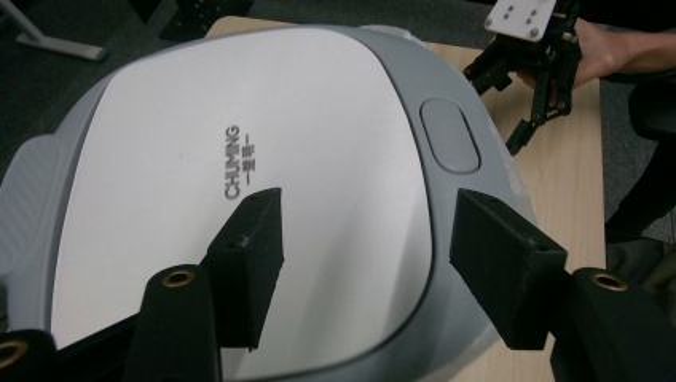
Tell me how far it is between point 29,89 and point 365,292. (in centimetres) Close to 199.1 centimetres.
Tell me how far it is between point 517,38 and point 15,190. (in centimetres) Close to 39.2 centimetres.
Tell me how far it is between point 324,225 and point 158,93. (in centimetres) Close to 11.4 centimetres.
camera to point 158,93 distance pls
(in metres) 0.176 metres from the camera.
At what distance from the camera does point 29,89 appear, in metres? It's about 1.499 metres away.
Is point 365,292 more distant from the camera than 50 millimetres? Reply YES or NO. YES.
